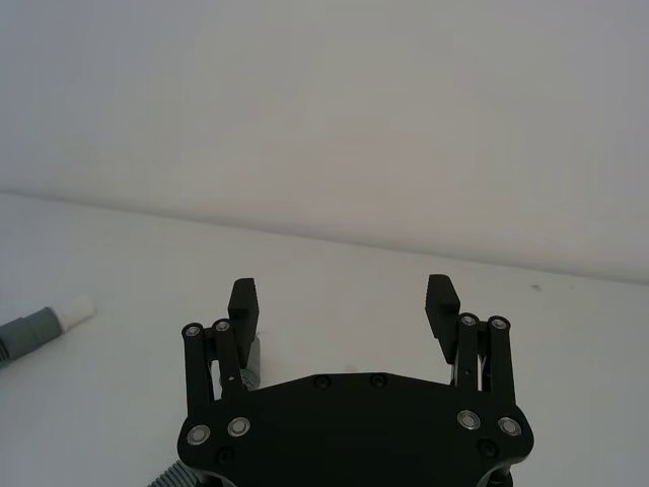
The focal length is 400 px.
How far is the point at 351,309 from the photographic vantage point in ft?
1.286

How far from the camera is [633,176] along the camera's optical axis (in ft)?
1.227

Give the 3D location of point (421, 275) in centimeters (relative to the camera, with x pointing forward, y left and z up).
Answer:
(43.9, -10.4, -3.5)

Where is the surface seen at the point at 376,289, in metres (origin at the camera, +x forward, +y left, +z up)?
(0.420, -0.053, -0.049)

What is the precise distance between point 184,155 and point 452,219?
34.8cm

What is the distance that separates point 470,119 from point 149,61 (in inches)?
14.36

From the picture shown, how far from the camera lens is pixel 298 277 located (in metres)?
0.447

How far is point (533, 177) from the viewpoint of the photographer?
0.398m

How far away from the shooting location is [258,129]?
470 mm

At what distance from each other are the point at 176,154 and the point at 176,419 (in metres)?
0.357

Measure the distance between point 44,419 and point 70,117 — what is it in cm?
40.5

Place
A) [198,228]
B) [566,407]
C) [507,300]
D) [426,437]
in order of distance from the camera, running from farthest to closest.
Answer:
[198,228], [507,300], [566,407], [426,437]

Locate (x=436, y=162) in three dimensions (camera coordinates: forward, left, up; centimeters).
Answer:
(42.0, -11.6, 8.5)

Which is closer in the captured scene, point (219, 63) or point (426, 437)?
point (426, 437)

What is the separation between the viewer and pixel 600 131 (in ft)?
1.181

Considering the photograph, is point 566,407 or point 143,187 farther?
point 143,187

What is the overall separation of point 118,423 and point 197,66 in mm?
372

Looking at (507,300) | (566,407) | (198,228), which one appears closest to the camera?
(566,407)

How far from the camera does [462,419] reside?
107 mm

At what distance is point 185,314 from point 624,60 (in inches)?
17.89

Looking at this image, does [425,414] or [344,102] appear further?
[344,102]

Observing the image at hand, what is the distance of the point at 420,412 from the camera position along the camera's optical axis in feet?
0.354

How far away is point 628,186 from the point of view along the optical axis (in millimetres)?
380
